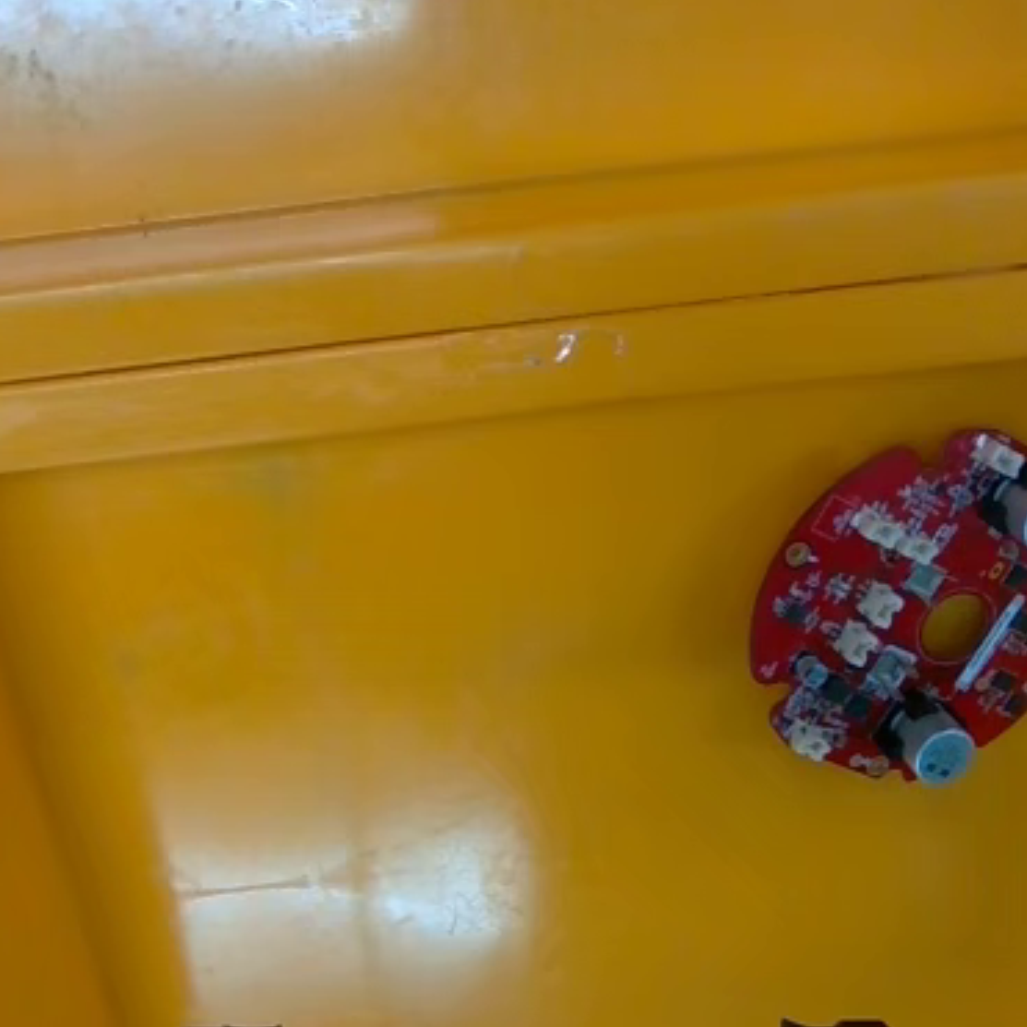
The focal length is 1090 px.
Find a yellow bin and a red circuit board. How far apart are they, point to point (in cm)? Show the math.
Yellow bin: at (372, 311), depth ≈ 18.1 cm
Red circuit board: at (939, 532), depth ≈ 25.3 cm
Difference across the image ≈ 12.6 cm
Depth difference = 25.3 − 18.1 = 7.2 cm
Distance = √(difference across the image² + depth difference²) = √(12.6² + 7.2²) = 14.5 cm
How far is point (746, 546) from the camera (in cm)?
26.5
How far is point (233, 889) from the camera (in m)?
0.30
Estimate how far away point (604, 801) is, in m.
0.29
